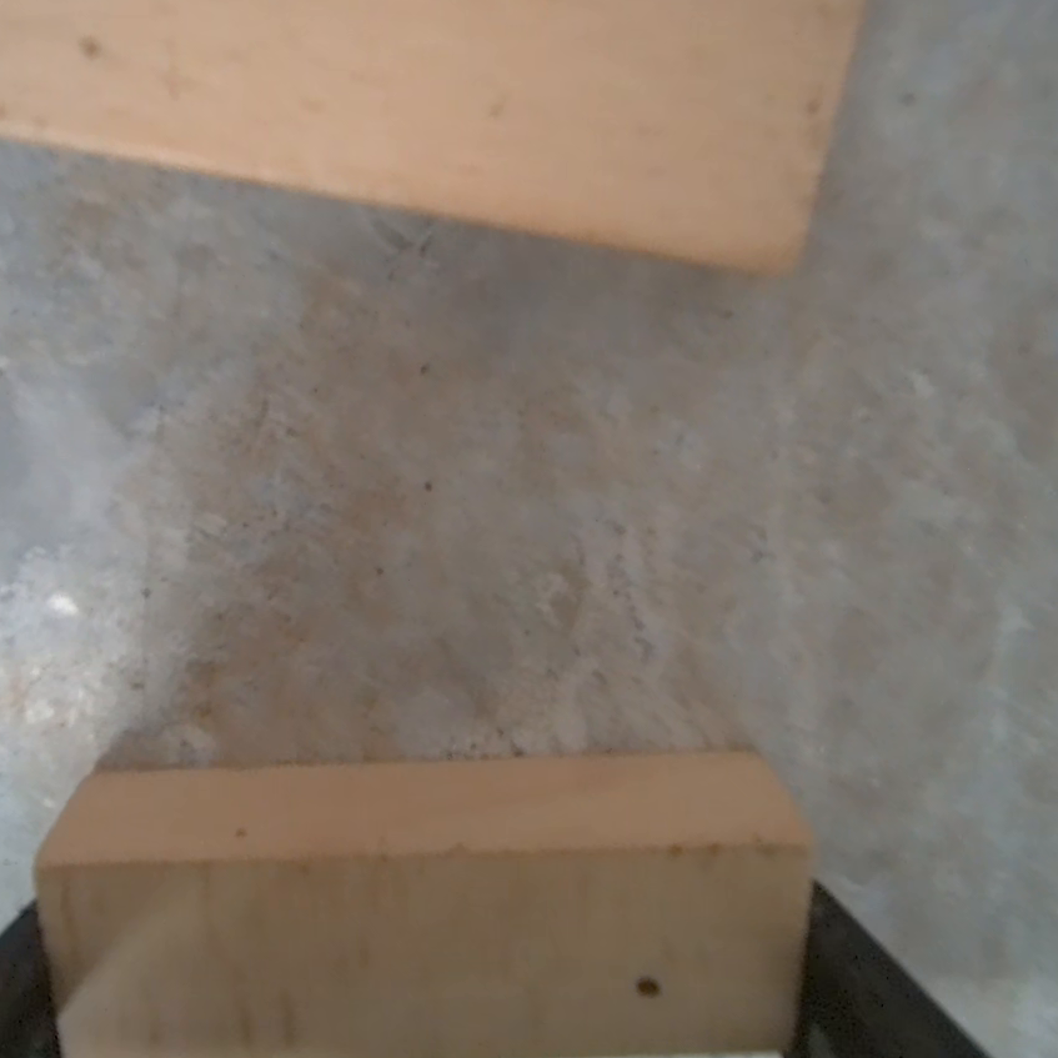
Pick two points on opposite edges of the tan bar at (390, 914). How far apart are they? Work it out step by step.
True span ≈ 7.2 cm
Edges: (41, 925), (809, 901)
Span in the image = sqrt((809 - 41)^2 + (925 - 901)^2) = 768 px
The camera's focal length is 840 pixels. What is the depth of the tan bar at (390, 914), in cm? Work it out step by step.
Depth = focal length * true span / span in the image = 840 * 7.2 / 768 = 7.9 cm
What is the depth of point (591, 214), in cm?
6.6
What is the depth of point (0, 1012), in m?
0.07
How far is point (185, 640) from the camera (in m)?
0.09
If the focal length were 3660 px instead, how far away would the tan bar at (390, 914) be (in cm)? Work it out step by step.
Depth = focal length * true span / span in the image = 3660 * 7.2 / 768 = 34.3 cm
